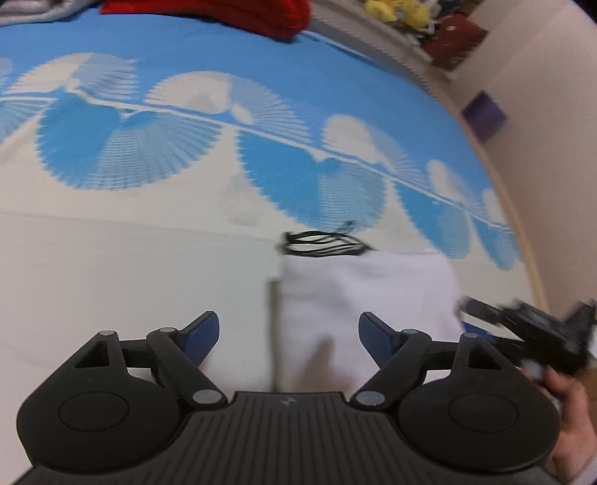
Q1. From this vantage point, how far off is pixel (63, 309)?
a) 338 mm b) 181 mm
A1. b

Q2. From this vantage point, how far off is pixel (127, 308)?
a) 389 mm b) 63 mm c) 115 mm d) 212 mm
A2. d

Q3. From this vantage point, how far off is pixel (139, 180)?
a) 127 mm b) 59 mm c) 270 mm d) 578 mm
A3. c

